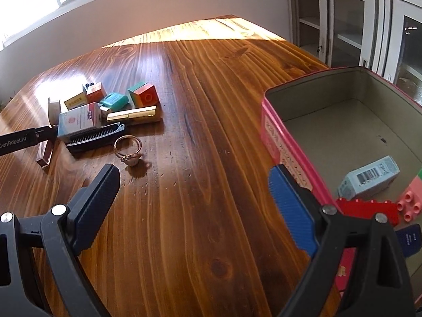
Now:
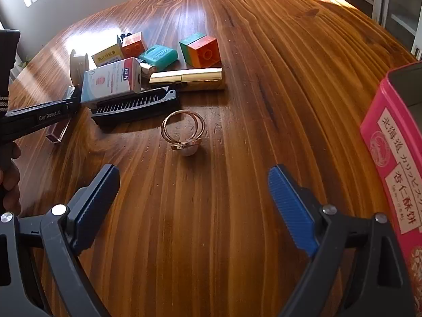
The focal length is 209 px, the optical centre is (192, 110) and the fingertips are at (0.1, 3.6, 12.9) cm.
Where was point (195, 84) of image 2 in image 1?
[139, 119]
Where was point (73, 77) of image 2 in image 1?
[50, 119]
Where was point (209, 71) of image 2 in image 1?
[147, 109]
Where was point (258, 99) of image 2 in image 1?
[182, 125]
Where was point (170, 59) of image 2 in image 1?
[123, 102]
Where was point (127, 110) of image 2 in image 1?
[92, 140]
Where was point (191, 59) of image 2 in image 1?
[137, 102]
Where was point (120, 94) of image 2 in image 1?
[86, 130]
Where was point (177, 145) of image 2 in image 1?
[124, 158]
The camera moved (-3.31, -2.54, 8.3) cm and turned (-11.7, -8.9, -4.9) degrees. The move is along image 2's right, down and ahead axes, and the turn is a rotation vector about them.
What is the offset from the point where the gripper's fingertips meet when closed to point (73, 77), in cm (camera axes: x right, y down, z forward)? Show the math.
Same point in image 1: (50, 119)
Lens distortion: too large to triangulate
Estimated depth: about 26.2 cm
Right of the camera: about -17.1 cm
Down from the camera: about -4.7 cm
From the fingertips = (right, down, depth) - fingertips = (-17.1, -4.7, 26.2) - (0.1, 3.6, 12.9) = (-17.2, -8.3, 13.3) cm
Between the fingers? no
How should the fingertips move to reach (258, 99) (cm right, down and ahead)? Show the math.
Same point in image 1: (182, 125)
Lens distortion: small
With the camera's turn undone = (182, 125) rotated by (11.7, 8.9, 4.9) degrees = (215, 83)
Parallax in x = 215 - 258 = -43 px
Pixels from centre = 215 - 192 = 23 px
Depth = (focal length * move right - pixels from centre * move ahead) / parallax = (209 * (-3.31) - 23 * 8.3) / (-43) = (-691.79 - 190.9) / (-43) = -882.69 / (-43) = 20.5 cm
Right of the camera: about 6.7 cm
Down from the camera: about -1.1 cm
From the fingertips = (right, down, depth) - fingertips = (6.7, -1.1, 20.5) - (0.1, 3.6, 12.9) = (6.6, -4.7, 7.6) cm
Between the fingers? no
